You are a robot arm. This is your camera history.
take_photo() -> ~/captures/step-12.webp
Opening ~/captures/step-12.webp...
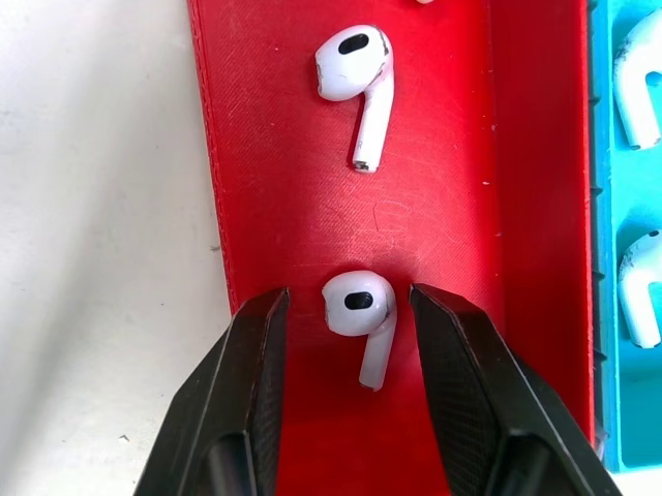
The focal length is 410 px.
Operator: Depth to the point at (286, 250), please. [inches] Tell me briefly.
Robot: 4.3 inches from the camera.
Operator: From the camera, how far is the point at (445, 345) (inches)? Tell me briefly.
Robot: Maybe 3.0 inches.
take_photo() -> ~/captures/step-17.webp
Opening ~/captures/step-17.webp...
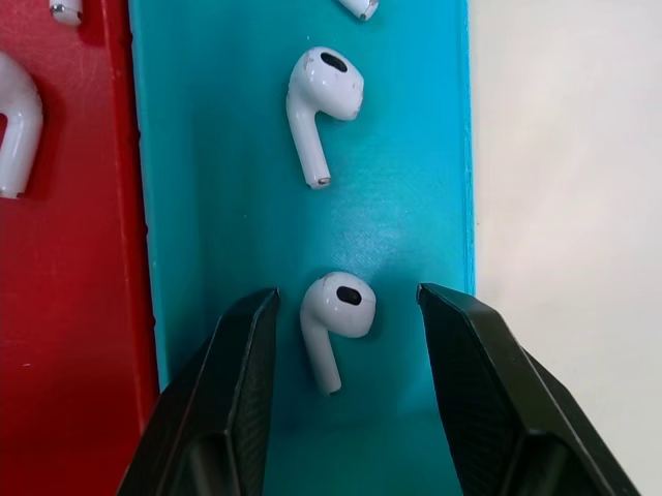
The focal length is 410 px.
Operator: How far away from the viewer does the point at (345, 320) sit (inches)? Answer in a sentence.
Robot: I'd estimate 3.9 inches.
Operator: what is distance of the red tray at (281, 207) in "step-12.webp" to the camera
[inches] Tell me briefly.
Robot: Roughly 4.2 inches.
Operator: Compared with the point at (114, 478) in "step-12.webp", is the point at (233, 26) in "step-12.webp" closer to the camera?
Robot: Yes
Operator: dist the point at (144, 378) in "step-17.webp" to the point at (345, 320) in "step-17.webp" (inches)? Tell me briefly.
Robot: Close to 1.8 inches.
